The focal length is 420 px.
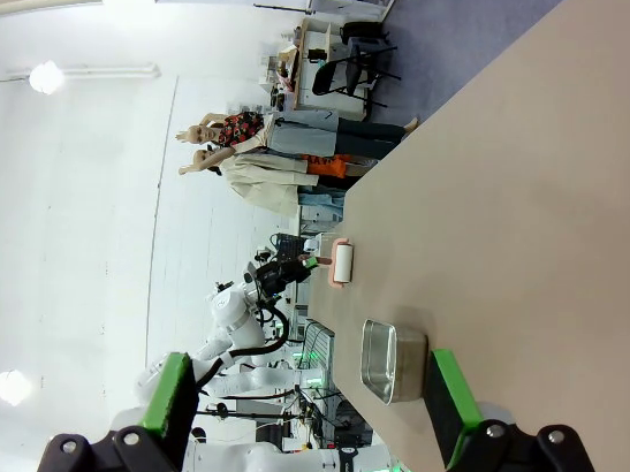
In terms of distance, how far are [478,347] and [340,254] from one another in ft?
2.27

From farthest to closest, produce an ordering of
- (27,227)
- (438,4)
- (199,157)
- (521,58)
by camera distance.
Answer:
(27,227) > (199,157) > (438,4) > (521,58)

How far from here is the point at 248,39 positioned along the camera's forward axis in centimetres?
386.7

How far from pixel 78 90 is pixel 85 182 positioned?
1.15 m

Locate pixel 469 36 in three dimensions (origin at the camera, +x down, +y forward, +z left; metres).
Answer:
(-1.190, 2.160, -0.906)

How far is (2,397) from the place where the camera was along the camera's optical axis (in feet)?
10.69

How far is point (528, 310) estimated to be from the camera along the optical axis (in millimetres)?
385

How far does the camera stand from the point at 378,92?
3.94 metres

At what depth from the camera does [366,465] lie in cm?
100.1

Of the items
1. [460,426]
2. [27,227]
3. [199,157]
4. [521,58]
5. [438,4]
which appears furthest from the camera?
[27,227]

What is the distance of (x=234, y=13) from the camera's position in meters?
3.48

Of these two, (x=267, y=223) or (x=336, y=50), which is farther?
(x=267, y=223)

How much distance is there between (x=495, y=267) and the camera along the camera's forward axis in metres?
0.46

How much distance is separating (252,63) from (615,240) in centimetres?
445.8

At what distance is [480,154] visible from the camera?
510mm

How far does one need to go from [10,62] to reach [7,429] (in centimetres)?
408.5

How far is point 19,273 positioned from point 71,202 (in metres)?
0.96

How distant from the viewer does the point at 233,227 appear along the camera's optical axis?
4.08m

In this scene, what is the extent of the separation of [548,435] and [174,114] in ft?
15.04

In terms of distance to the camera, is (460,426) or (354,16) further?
(354,16)

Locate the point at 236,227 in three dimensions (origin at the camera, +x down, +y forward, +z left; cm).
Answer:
(-8.8, 408.6, 77.6)

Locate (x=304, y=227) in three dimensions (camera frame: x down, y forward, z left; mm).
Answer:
(-75, 3599, 90)

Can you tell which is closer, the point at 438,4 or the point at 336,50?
the point at 438,4
